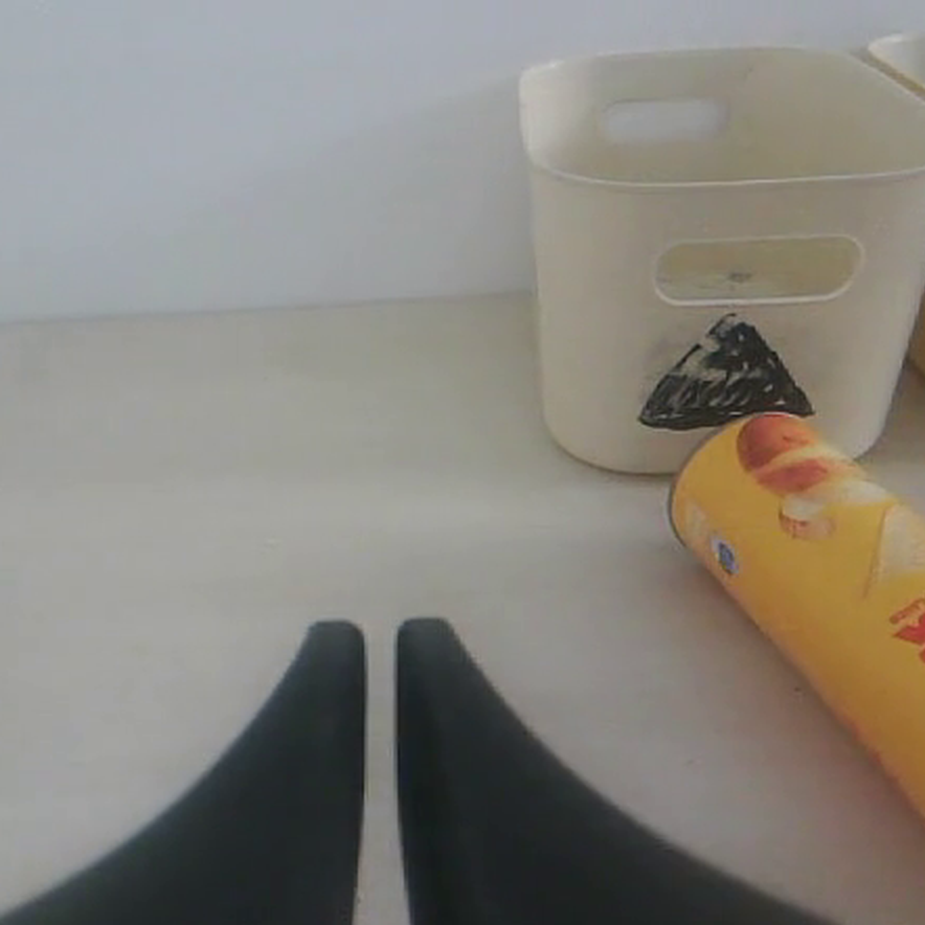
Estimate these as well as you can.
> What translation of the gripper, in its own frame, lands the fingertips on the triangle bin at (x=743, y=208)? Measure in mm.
Right by 136 millimeters, then up by 22 millimeters, then forward by 304 millimeters
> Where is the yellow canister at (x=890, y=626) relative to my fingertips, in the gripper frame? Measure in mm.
Right by 148 millimeters, then down by 83 millimeters, then forward by 169 millimeters
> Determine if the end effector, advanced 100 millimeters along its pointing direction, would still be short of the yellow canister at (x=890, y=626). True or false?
True
